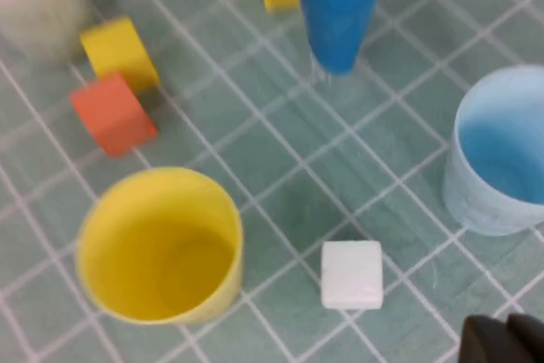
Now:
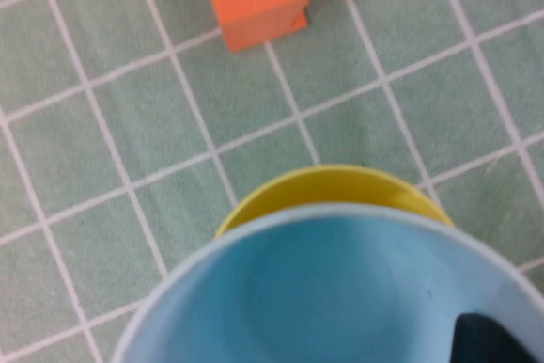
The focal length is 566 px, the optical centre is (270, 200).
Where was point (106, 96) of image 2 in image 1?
[35, 206]
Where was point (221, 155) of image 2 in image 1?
hidden
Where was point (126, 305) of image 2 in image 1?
[66, 335]
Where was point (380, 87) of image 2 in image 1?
[210, 153]
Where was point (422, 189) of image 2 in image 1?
[250, 205]
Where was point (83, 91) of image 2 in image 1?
[20, 208]
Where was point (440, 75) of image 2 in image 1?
[245, 137]
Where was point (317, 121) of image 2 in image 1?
hidden
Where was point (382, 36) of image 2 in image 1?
[204, 125]
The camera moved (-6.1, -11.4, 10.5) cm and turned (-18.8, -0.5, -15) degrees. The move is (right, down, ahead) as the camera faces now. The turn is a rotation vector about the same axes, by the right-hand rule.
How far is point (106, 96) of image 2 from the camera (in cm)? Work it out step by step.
Match in image 1: (35, 206)
Lens distortion: small
With the camera's turn undone = (35, 206) rotated by (18.8, 0.5, 15) degrees = (57, -50)
Disparity in y = -50 - 96 = -146 px
Pixels from centre = -50 - 200 = -250 px
Depth = (focal length × move down - pixels from centre × move ahead) / disparity = (566 × (-11.4) - (-250) × 10.5) / (-146) = (-6452.4 - (-2625)) / (-146) = -3827.4 / (-146) = 26.2 cm
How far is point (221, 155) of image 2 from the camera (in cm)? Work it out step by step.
Match in image 1: hidden, so can't triangulate
Estimated depth ≈ 25.3 cm
